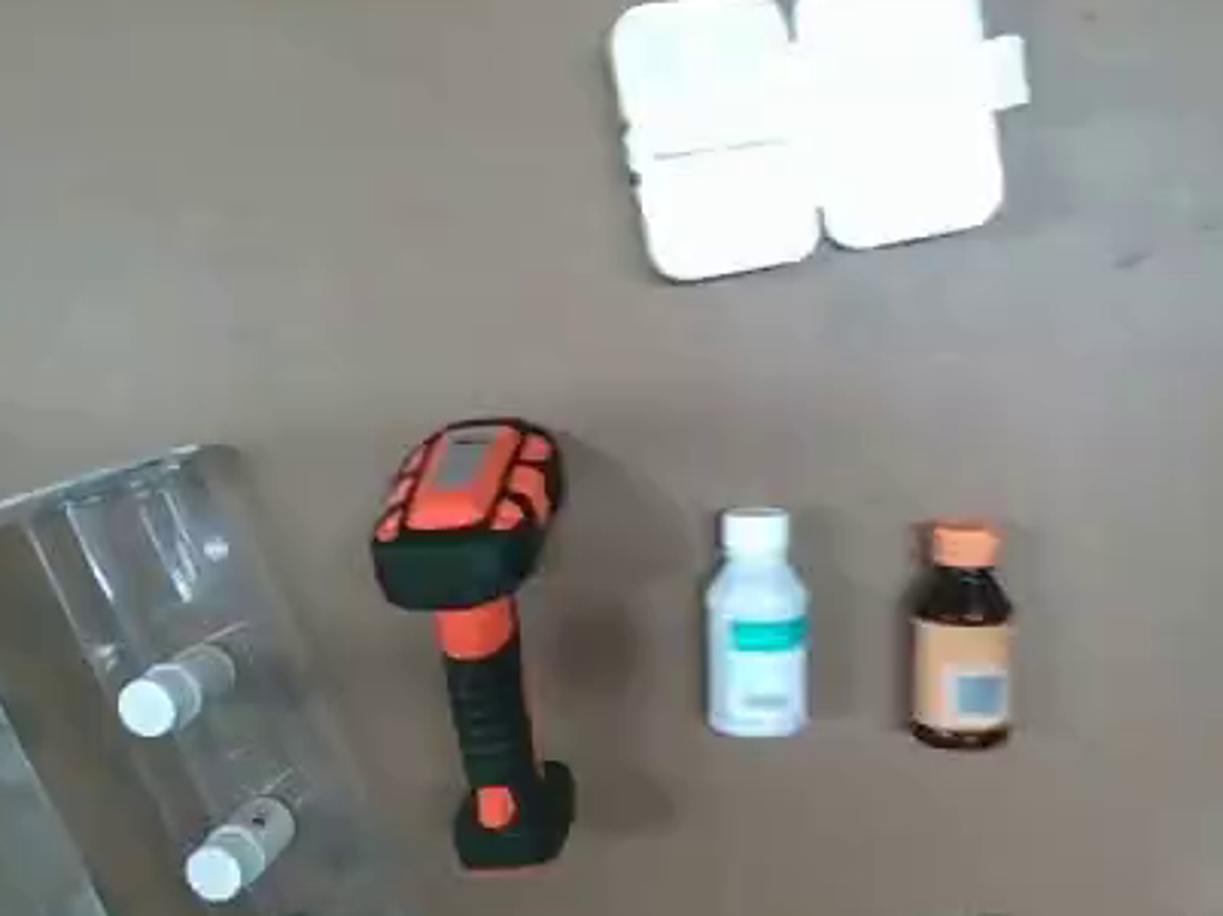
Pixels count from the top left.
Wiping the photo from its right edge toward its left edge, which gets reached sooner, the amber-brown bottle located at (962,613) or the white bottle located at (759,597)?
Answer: the amber-brown bottle
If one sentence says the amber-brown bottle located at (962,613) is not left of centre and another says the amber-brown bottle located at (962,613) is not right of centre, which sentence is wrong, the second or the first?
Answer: the second
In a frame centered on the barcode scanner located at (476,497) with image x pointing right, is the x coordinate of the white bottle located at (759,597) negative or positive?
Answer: positive
